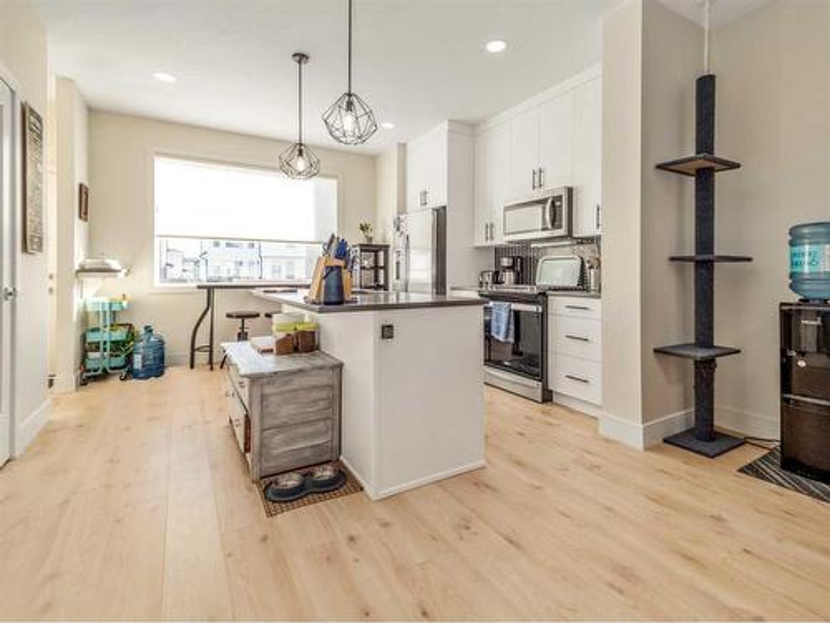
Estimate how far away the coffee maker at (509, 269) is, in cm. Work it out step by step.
Opposite edges: (509, 255), (509, 286)
Physical size ≈ 32.6 cm
Size in the image = 286 - 255 = 31 px
Focal length ≈ 430 px
Distance from the camera = focal length * physical size / size in the image = 430 * 32.6 / 31 = 452.2 cm
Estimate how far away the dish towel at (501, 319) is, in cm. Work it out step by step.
Opposite edges: (502, 302), (501, 342)
Physical size ≈ 35.9 cm
Size in the image = sqrt((502 - 501)^2 + (342 - 302)^2) = 40 px
Distance from the camera = focal length * physical size / size in the image = 430 * 35.9 / 40 = 385.9 cm
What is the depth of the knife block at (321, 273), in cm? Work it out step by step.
Opposite edges: (325, 255), (325, 304)
Physical size ≈ 24.2 cm
Size in the image = 304 - 255 = 49 px
Distance from the camera = focal length * physical size / size in the image = 430 * 24.2 / 49 = 212.4 cm
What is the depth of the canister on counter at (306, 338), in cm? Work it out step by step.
Opposite edges: (306, 321), (306, 352)
Physical size ≈ 19.2 cm
Size in the image = 352 - 321 = 31 px
Distance from the camera = focal length * physical size / size in the image = 430 * 19.2 / 31 = 266.3 cm
